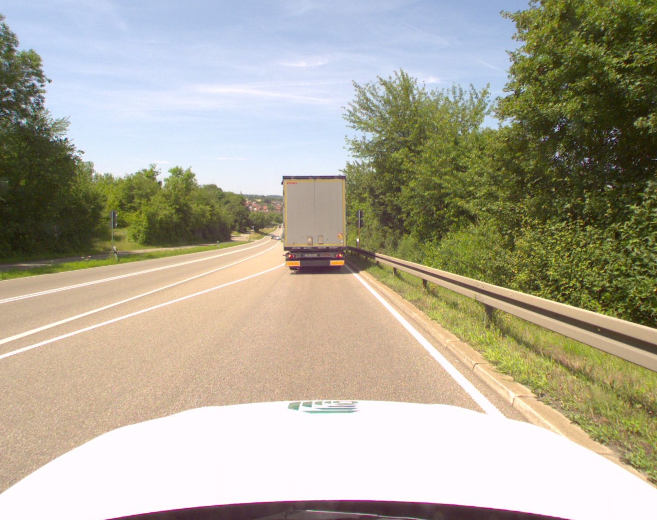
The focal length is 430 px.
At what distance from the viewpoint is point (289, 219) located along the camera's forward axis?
1738 cm

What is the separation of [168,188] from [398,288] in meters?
62.0

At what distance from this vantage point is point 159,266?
23334mm

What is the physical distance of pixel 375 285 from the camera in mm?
13149

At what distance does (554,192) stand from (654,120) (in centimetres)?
396

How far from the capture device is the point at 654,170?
23.2 ft

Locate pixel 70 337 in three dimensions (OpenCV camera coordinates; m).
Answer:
(-4.02, 1.17, 6.72)

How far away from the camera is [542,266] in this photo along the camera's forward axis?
363 inches

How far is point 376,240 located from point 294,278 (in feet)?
58.4

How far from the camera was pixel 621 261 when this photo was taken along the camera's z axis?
23.0ft

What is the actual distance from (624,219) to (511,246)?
153 inches

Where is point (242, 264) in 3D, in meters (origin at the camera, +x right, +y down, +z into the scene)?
(-4.80, 0.23, 24.15)

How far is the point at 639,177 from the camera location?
738cm

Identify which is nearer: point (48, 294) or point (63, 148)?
point (48, 294)

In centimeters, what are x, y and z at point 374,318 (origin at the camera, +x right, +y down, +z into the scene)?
(84, 105, 814)

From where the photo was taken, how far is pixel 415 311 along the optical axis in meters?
8.13

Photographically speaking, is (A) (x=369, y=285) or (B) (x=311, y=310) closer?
(B) (x=311, y=310)

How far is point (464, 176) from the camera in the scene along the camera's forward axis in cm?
1596

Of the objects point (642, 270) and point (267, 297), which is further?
point (267, 297)

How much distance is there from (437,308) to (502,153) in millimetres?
5215

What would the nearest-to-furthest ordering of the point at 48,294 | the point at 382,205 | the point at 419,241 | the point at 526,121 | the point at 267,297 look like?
the point at 526,121 < the point at 267,297 < the point at 48,294 < the point at 419,241 < the point at 382,205

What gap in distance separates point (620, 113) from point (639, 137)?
0.64m

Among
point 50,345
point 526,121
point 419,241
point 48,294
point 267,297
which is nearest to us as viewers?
point 50,345
